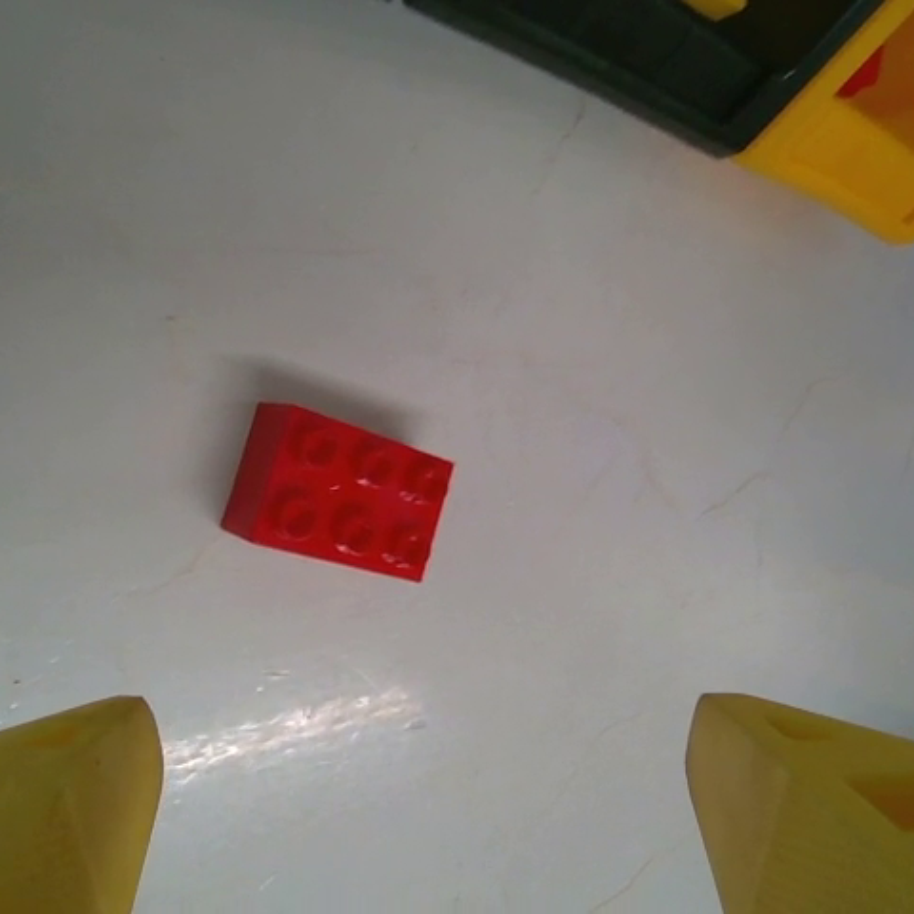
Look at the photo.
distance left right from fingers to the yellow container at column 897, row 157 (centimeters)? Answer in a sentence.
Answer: Laterally, the yellow container at column 897, row 157 lies away from the gripper tips by 16.4 centimeters to the right.
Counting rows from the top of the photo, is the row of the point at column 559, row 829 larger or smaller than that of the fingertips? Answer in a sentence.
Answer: The row number is larger for the point at column 559, row 829.
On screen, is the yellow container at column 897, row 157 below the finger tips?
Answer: No.
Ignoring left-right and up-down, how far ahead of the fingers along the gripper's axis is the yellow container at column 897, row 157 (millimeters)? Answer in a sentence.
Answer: Along the tool axis, the yellow container at column 897, row 157 sits beyond the tool tip by 205 millimeters.
